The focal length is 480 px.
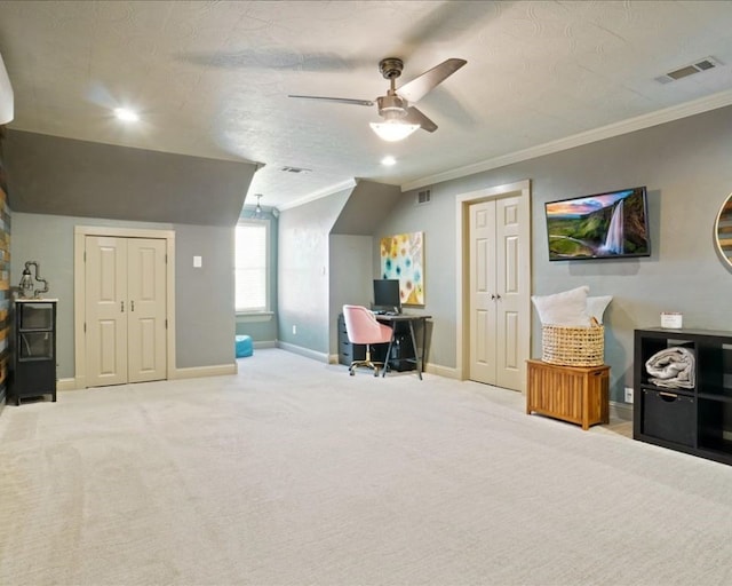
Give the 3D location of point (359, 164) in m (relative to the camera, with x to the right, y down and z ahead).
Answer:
(-0.07, -1.44, 5.34)

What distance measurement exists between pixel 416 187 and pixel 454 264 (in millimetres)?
1266

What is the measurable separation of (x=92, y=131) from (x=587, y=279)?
4.57m

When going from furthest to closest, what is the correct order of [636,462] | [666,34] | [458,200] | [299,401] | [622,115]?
[458,200]
[299,401]
[622,115]
[636,462]
[666,34]

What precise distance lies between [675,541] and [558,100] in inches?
112

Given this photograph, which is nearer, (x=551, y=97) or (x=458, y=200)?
(x=551, y=97)

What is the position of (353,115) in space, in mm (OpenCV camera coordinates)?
(-93, -1384, 3719)

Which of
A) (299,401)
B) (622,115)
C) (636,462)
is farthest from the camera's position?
(299,401)

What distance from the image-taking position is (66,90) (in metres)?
3.28

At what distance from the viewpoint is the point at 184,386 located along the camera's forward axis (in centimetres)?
535

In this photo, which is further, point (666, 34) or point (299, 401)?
point (299, 401)

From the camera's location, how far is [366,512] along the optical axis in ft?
7.87

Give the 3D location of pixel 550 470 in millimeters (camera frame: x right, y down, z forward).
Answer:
(1135, 1093, 2936)

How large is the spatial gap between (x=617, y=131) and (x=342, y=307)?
411 centimetres

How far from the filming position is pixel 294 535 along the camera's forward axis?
86.1 inches

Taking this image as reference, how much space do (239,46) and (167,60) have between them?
492 mm

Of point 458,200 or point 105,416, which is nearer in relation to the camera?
point 105,416

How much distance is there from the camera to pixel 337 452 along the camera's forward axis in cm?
324

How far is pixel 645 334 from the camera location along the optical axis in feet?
11.3

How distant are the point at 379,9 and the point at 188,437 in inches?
121

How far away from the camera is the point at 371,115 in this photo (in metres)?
3.72

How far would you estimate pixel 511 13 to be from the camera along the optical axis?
2.34 metres

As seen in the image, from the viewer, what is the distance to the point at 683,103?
3506mm
